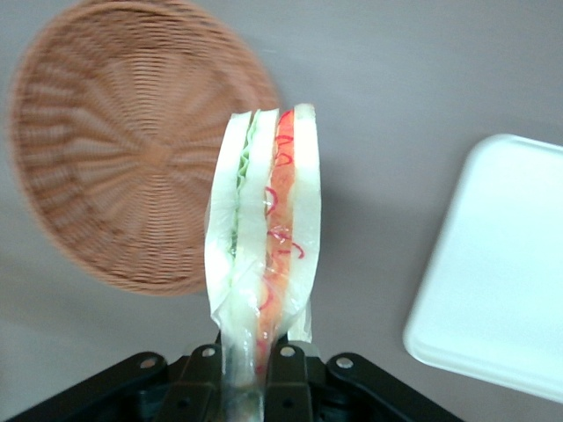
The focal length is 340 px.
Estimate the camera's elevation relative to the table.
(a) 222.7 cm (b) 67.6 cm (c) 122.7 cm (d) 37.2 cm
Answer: (d) 37.2 cm
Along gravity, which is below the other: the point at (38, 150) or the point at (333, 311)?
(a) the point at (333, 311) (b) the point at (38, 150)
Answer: (a) the point at (333, 311)
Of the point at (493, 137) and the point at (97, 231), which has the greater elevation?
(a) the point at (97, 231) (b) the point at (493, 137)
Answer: (a) the point at (97, 231)
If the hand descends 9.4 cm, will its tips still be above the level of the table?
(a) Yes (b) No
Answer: (a) Yes
